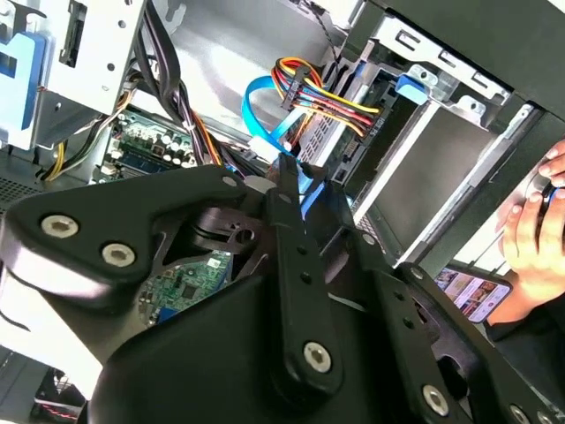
- Can you tell how far point column 377, row 299 is from the camera? A rough figure will do. Reply in plain English.
- The depth is 9 centimeters.
- please estimate depth for point column 430, row 179
A rough figure will do. Reply in plain English.
- Somewhere near 27 centimeters.
- So how far is point column 430, row 179 from point column 377, row 299? A rough figure will do. Reply in plain English.
- Around 20 centimeters.
